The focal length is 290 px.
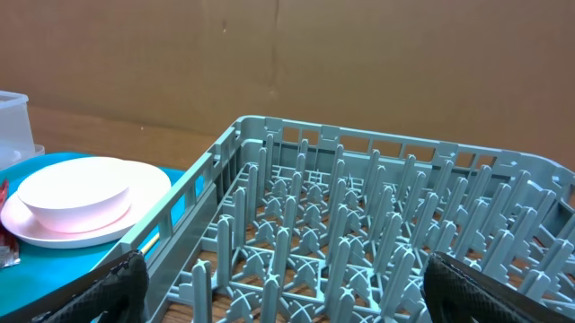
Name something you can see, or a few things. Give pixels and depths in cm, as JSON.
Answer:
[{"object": "white bowl", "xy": [77, 194], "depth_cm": 32.4}]

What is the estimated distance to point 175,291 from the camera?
26.8 cm

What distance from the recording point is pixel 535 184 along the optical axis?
43.9 centimetres

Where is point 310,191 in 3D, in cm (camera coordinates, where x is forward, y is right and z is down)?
(43.3, 3.8, 4.7)

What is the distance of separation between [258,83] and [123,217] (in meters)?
0.354

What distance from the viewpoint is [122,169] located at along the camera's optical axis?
1.287 ft

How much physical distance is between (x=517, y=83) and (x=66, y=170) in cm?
69.4

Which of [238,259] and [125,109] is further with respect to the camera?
[125,109]

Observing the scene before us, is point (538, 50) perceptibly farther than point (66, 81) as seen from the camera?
No

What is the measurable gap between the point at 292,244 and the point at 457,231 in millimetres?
237

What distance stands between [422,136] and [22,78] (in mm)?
932

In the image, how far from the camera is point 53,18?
62.5 centimetres

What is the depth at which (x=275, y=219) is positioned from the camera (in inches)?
15.49

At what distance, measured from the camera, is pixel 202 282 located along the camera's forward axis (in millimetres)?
200

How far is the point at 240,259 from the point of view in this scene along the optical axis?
324 millimetres

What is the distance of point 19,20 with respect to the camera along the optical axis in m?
0.647

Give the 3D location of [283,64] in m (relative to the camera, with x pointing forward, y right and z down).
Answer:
(0.557, -0.003, -0.183)

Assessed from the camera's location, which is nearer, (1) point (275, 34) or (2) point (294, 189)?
(2) point (294, 189)
